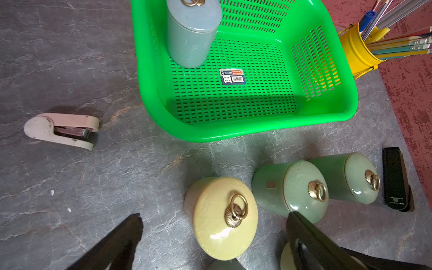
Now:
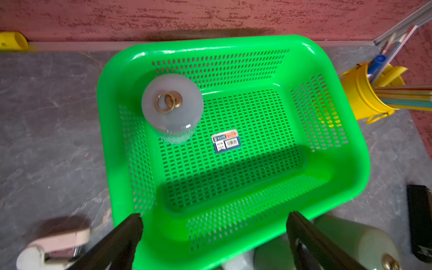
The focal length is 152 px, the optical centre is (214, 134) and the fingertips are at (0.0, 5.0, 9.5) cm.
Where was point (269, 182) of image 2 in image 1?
[269, 118]
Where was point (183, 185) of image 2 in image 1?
[191, 104]
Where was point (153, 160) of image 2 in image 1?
[165, 76]
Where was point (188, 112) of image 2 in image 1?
[208, 14]
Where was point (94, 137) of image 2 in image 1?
[108, 44]
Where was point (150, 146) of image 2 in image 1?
[162, 63]
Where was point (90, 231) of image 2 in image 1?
[99, 123]
